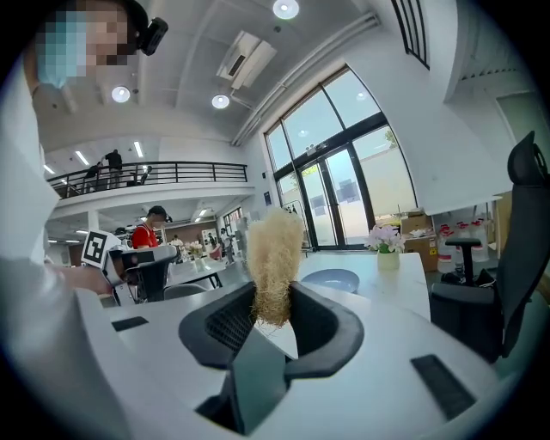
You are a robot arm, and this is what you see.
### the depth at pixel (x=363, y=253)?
From the lens, pixel (x=363, y=253) is about 238.3 cm away.

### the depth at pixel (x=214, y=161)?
From the lens, pixel (x=214, y=161) is about 436.0 cm away.

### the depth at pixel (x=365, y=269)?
From the lens, pixel (x=365, y=269) is about 52.2 cm away.

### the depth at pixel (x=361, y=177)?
From the lens, pixel (x=361, y=177) is about 237.9 cm away.

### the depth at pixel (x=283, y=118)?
From the lens, pixel (x=283, y=118) is about 370.0 cm away.

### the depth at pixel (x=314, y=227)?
From the lens, pixel (x=314, y=227) is about 350.7 cm away.

